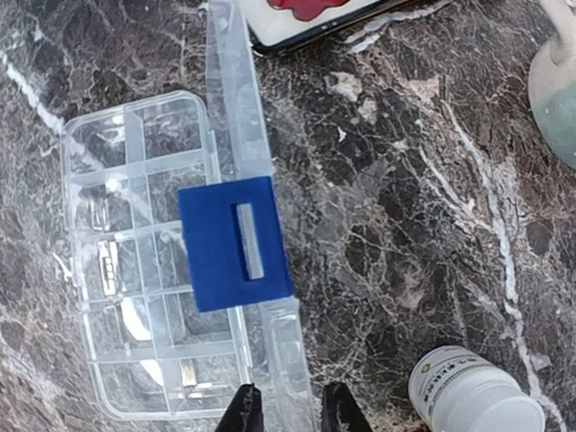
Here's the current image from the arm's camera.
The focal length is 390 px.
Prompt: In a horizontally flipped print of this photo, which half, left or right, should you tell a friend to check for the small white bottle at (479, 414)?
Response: left

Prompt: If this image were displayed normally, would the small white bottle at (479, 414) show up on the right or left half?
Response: right

